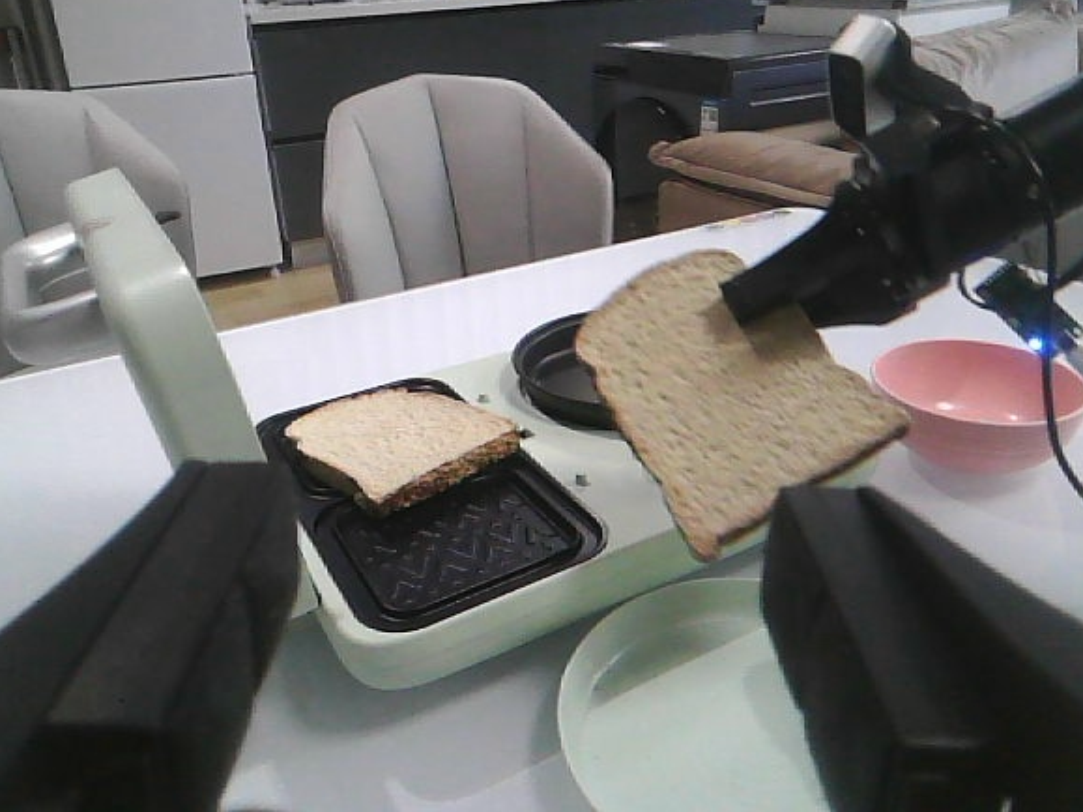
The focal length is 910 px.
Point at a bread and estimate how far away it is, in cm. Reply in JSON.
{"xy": [737, 414], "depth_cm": 40.1}
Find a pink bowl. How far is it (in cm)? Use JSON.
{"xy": [969, 395], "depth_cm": 67.1}
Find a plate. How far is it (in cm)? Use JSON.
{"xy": [678, 719], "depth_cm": 43.1}
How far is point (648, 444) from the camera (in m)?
0.40
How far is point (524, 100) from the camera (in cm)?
151.9
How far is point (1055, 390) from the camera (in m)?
0.63
